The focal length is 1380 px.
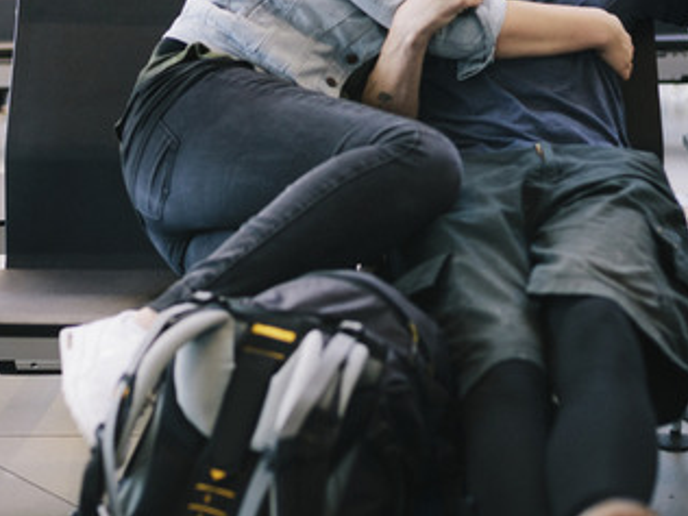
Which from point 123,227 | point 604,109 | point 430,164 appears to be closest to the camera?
point 430,164

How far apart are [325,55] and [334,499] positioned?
77cm

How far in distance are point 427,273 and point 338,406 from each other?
1.07 feet

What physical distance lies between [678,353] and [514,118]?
20.9 inches

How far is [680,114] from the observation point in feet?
20.8

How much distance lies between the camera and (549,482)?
4.62ft

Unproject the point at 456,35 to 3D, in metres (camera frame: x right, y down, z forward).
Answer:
(0.16, -0.31, 1.94)

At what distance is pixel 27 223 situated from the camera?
99.9 inches

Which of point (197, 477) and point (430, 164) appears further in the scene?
point (430, 164)

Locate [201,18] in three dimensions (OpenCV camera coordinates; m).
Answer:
(-0.21, -0.34, 1.98)

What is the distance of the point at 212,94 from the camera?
1878 millimetres

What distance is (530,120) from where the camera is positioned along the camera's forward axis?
6.77 ft

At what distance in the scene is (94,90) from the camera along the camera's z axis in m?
2.55

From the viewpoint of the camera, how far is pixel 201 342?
4.72ft

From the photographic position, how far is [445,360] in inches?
61.4

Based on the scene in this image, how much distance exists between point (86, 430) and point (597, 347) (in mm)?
572

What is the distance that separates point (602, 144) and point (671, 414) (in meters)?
0.48

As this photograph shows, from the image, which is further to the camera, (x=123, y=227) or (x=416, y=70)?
(x=123, y=227)

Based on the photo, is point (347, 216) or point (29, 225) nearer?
point (347, 216)

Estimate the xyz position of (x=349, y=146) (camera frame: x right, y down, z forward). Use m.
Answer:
(0.01, -0.14, 1.73)

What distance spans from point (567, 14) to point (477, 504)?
861 mm

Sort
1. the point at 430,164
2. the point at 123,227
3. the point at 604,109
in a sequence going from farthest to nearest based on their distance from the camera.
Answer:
the point at 123,227, the point at 604,109, the point at 430,164

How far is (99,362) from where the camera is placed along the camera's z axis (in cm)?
153
